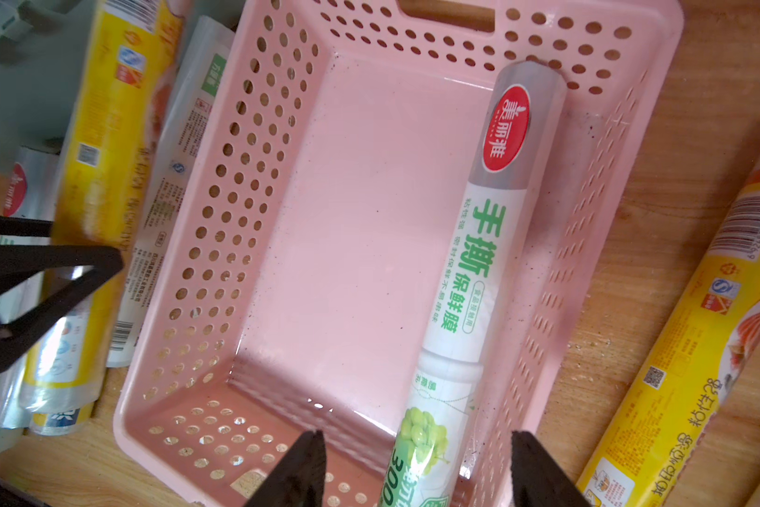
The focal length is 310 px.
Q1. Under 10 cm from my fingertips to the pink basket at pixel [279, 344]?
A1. No

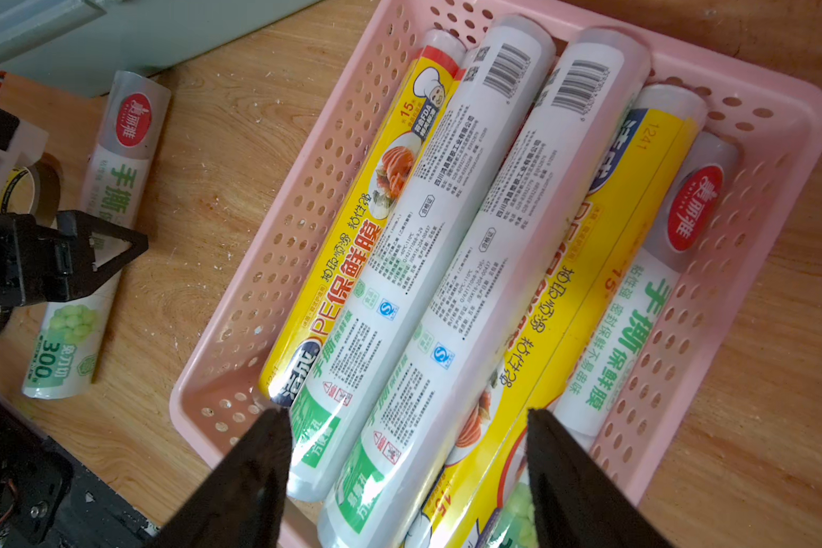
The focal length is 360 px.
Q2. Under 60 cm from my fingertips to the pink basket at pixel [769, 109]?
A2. Yes

